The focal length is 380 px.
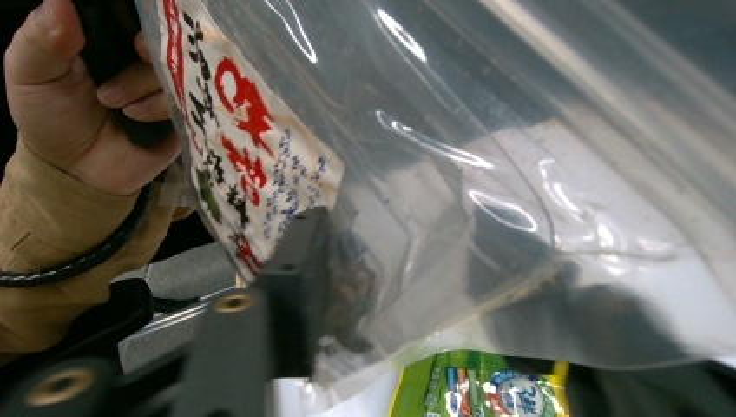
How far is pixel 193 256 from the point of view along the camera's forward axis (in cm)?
156.9

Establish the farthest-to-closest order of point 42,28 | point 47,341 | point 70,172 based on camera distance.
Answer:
point 47,341
point 70,172
point 42,28

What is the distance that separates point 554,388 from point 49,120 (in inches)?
12.94

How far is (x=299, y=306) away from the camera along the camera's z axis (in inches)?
2.95

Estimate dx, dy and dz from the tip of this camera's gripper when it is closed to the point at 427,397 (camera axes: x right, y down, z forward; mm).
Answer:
(31, 116, 132)

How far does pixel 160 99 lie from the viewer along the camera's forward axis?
210 mm

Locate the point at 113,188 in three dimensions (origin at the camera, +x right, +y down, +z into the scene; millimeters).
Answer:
(-157, -12, 232)

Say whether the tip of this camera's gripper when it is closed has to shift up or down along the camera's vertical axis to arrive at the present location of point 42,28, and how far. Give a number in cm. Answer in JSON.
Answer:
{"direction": "up", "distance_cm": 8.8}

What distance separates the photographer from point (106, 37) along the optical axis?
0.623 ft

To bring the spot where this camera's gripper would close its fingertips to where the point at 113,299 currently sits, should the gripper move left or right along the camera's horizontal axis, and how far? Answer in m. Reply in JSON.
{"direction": "left", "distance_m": 0.293}

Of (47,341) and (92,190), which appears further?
(47,341)

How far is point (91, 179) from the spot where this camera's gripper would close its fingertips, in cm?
21.0

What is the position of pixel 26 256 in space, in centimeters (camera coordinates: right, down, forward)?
(-22.7, 3.2, 25.0)

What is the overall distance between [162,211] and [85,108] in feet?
0.34

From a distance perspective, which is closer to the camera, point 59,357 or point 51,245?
point 51,245

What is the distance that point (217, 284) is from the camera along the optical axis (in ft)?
4.61

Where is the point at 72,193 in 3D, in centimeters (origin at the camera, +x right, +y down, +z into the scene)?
(-18.0, -0.9, 22.8)

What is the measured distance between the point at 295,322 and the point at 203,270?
1.56 meters

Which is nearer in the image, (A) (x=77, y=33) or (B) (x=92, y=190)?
(A) (x=77, y=33)

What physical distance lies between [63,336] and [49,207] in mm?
207

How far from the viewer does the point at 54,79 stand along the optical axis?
0.19 meters

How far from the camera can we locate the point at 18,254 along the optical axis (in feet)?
0.81

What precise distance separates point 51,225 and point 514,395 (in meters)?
0.31

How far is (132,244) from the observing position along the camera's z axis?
283 millimetres

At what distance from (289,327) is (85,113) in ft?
0.67

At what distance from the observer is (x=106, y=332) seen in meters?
0.39

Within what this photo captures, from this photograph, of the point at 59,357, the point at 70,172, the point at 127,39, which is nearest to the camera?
the point at 127,39
